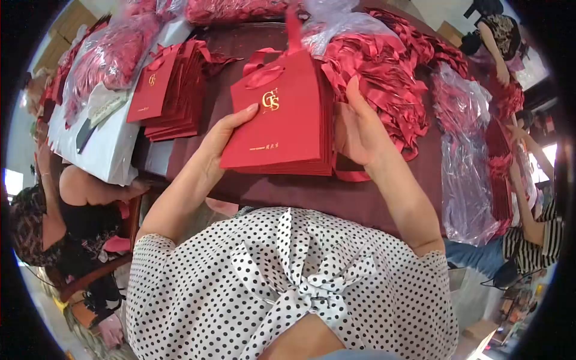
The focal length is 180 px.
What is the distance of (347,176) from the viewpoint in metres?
0.354

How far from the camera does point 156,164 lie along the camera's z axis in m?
0.333

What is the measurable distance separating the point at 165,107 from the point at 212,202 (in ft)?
2.460

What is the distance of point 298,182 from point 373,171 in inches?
5.46

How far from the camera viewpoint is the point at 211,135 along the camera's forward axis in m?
0.234

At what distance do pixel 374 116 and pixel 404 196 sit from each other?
116mm

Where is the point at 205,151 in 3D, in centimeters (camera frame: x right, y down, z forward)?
(-11.7, -3.9, 24.2)

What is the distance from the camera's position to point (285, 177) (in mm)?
340

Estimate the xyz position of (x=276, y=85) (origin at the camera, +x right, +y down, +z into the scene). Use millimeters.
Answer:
(-14, -118, 212)

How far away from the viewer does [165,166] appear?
13.19 inches

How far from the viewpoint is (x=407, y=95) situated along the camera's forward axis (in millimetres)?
297

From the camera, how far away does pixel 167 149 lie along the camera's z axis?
1.106 ft

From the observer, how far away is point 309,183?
0.337 metres

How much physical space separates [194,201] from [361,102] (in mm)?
279

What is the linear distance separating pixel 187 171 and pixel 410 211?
0.335 meters

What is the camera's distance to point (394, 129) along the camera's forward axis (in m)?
0.337

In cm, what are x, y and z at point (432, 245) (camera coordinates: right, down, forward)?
(25.3, 11.5, 23.2)
